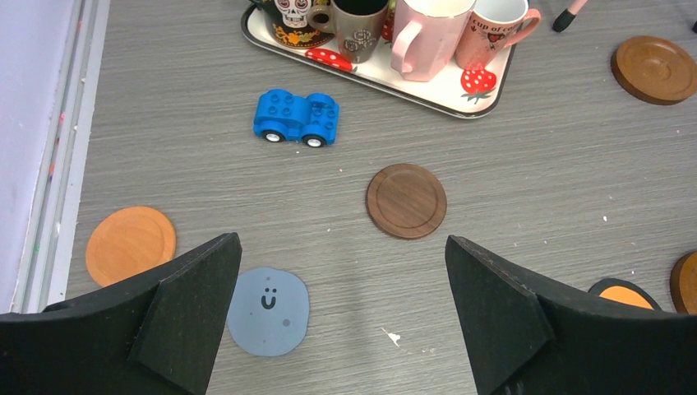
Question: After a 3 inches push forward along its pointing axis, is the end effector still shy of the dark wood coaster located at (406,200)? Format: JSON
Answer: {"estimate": true}

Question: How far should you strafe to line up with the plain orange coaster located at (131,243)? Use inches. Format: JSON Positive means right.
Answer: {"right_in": -8.8}

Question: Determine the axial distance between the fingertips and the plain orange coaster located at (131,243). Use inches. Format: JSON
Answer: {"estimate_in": 4.7}

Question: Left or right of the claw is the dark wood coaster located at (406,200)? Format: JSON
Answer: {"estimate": "right"}

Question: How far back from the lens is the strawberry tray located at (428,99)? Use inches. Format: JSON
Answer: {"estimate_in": 17.6}

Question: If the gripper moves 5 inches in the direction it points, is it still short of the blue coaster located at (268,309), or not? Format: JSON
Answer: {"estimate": false}

